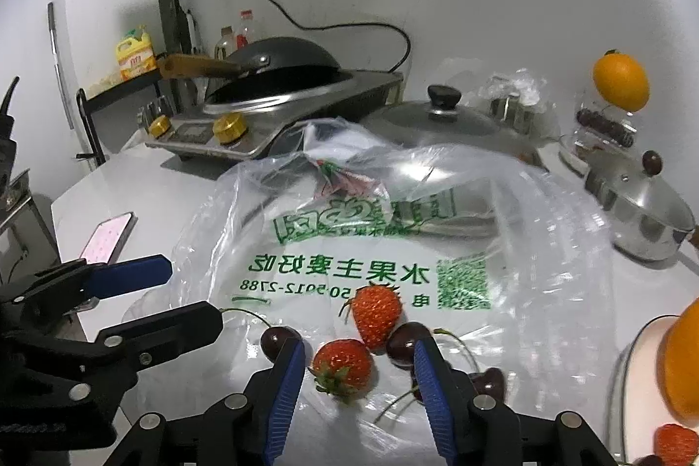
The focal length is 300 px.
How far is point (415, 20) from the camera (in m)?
0.460
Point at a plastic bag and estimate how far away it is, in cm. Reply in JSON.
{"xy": [492, 253], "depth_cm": 21.2}
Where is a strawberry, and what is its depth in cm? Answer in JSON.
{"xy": [343, 363], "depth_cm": 15.3}
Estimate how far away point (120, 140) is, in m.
0.822
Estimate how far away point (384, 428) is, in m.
0.152
